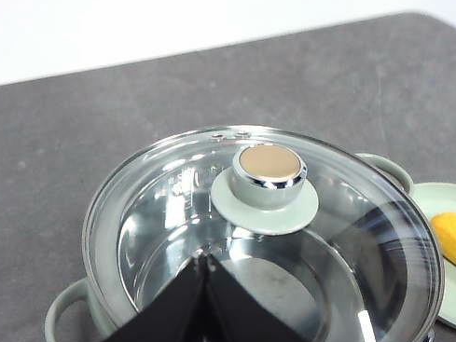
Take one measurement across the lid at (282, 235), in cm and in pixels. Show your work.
True size ≈ 24.1 cm
Endpoints: (86, 215), (436, 252)
Apparent size = √((436 − 86)² + (252 − 215)²) = 352 px
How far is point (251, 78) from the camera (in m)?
0.756
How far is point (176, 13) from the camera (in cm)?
76.7
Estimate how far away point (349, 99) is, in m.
0.710
